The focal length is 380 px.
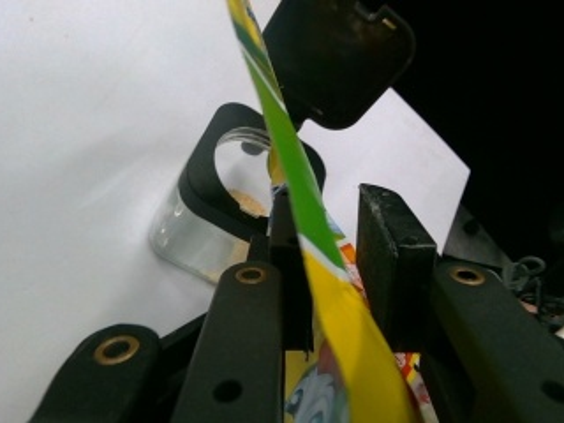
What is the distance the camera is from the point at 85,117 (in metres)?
0.26

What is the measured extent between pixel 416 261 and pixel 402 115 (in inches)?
16.82

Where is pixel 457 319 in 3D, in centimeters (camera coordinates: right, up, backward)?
(2.9, -1.8, -6.2)

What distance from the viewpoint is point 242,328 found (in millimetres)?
61

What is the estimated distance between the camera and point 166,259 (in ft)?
0.80

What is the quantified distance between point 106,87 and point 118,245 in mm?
121

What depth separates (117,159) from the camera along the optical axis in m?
0.26

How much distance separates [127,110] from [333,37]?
16.0 cm

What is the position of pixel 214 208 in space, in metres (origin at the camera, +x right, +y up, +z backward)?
(-0.032, 0.001, -0.183)

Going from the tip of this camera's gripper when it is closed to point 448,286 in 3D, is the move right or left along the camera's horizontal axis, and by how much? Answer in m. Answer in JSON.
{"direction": "right", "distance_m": 0.017}

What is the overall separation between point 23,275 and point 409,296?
204mm

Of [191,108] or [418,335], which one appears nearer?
[418,335]

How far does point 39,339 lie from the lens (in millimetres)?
194

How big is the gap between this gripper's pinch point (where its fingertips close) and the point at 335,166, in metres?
0.26

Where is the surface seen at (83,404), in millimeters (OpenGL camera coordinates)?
(-25, -25, -49)

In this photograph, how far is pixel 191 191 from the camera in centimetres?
18.3

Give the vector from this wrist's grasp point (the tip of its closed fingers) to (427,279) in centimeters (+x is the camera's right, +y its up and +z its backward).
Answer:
(1.6, -1.2, 3.4)

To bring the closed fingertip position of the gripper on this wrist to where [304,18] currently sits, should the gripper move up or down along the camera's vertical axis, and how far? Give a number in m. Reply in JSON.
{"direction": "up", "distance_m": 0.101}

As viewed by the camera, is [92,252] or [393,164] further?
[393,164]

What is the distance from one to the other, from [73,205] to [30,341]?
0.08 metres

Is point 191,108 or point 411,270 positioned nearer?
point 411,270

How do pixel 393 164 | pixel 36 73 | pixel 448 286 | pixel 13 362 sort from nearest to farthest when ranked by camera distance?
pixel 448 286 → pixel 13 362 → pixel 36 73 → pixel 393 164

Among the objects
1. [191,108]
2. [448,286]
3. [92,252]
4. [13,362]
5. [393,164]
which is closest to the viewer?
[448,286]

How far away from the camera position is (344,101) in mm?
221

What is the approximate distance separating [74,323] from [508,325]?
0.687 ft

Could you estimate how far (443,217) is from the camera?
16.42 inches

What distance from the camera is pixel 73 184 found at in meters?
0.24
